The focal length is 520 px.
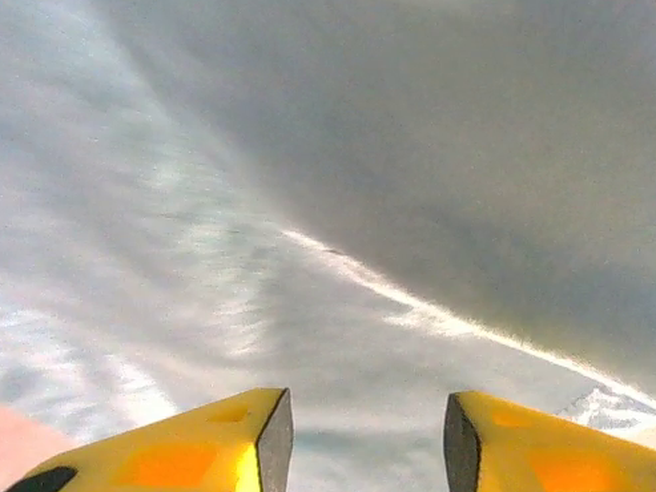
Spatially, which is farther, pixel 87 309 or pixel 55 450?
pixel 55 450

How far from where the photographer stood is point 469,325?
124 millimetres

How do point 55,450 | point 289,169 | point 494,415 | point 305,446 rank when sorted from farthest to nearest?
point 55,450
point 305,446
point 289,169
point 494,415

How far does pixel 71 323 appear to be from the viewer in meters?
0.152

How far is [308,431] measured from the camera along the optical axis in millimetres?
169

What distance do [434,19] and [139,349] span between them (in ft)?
0.400

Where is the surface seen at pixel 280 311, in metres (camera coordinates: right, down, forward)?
(-0.012, 0.016, 0.132)

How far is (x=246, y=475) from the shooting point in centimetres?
6.6

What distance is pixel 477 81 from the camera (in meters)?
0.085

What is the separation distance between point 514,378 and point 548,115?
75 millimetres

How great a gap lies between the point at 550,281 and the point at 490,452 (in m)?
0.053

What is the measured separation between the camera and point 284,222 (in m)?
0.112

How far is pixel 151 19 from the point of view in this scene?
0.088 metres

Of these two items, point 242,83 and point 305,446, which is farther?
point 305,446

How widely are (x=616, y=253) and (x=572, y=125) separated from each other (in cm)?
3.2

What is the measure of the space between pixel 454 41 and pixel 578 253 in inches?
2.02

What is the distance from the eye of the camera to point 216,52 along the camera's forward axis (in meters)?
0.090

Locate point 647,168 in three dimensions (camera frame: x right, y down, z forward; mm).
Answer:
(57, -14, 89)

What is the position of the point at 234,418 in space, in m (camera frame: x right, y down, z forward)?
(-0.014, 0.026, 0.081)

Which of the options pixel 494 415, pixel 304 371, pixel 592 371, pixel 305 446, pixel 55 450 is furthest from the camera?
pixel 55 450

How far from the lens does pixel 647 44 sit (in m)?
0.076

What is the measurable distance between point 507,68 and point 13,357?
0.166 metres

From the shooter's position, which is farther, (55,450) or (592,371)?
(55,450)
